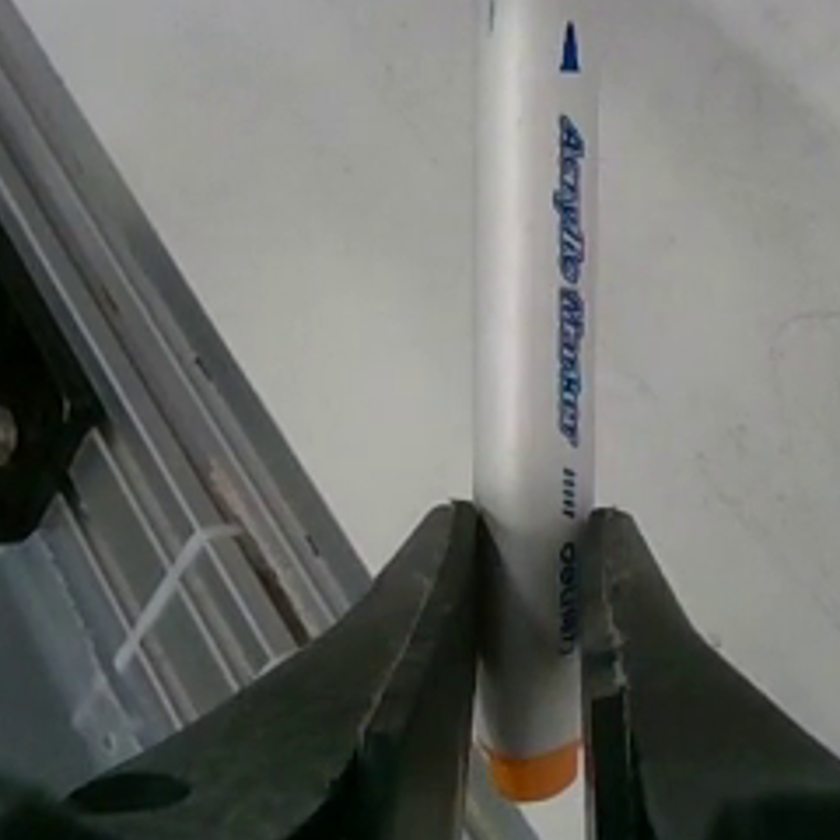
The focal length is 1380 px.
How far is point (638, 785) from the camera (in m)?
0.076
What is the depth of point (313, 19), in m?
0.359
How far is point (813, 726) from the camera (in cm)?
26.5
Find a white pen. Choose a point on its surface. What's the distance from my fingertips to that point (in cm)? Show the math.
Where the fingertips would meet: at (534, 540), depth ≈ 14.9 cm
White pen: at (533, 225), depth ≈ 13.5 cm
Forward = object depth − fingertip depth = 13.5 − 14.9 = -1.4 cm
Right of the fingertips ≈ 0.1 cm
Down from the fingertips ≈ -3.2 cm
Total distance = √(forward² + right² + down²) = √((-1.4)² + 0.1² + (-3.2)²) = 3.5 cm
